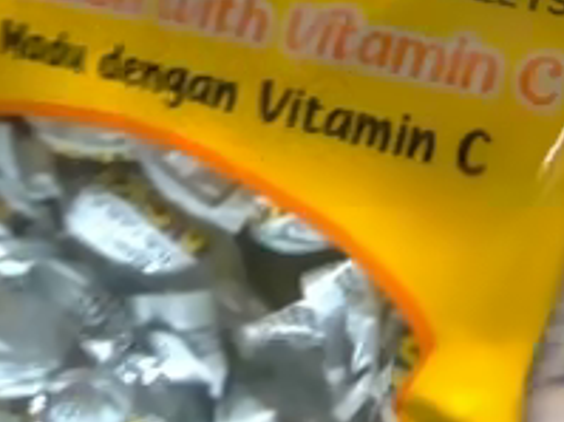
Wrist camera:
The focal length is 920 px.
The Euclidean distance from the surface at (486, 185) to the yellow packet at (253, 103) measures 2.5 centimetres.
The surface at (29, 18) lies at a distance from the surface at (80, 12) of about 0.7 centimetres.
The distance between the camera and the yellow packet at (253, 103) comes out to 10.0 centimetres.
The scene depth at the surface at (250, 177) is 10.2 centimetres.
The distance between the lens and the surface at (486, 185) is 9.6 centimetres.
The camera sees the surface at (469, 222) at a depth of 9.7 centimetres.
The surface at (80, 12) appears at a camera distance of 10.5 centimetres.
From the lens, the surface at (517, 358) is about 10.2 centimetres away.
